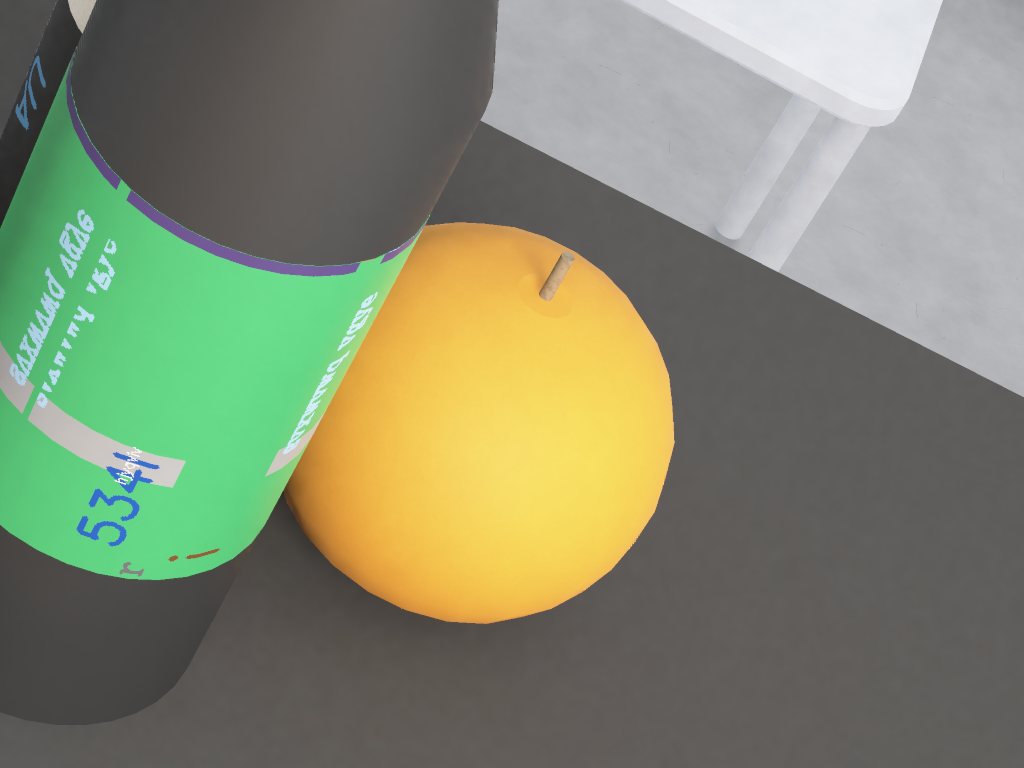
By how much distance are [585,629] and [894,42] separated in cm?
208.0

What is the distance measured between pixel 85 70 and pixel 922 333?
275.0cm

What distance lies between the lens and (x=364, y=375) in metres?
0.586

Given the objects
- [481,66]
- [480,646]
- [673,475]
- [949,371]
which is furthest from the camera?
[949,371]

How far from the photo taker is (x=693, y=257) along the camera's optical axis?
733mm

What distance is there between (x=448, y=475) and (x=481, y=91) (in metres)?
0.100

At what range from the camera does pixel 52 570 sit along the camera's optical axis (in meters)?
0.547

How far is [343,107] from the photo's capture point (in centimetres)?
48.2

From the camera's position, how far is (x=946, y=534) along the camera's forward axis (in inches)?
27.67

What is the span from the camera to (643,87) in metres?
3.306

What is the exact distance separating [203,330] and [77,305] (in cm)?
2.1

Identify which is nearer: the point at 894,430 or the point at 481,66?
the point at 481,66

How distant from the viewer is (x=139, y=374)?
1.693 ft

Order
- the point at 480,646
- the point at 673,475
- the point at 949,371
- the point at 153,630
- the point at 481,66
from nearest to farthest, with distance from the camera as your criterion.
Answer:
the point at 481,66
the point at 153,630
the point at 480,646
the point at 673,475
the point at 949,371

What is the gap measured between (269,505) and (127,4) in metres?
0.103

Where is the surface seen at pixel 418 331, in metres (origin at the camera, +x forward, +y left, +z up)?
(0.585, 0.016, 0.009)

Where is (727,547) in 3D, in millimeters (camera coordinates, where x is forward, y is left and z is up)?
(673, -43, -33)

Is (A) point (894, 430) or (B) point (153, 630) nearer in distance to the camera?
(B) point (153, 630)

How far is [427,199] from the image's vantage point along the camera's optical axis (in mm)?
508

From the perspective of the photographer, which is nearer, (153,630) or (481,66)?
(481,66)

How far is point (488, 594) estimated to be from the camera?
0.595 meters

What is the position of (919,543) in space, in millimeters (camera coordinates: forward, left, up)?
(697, -85, -33)

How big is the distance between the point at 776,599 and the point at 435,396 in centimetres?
11.7
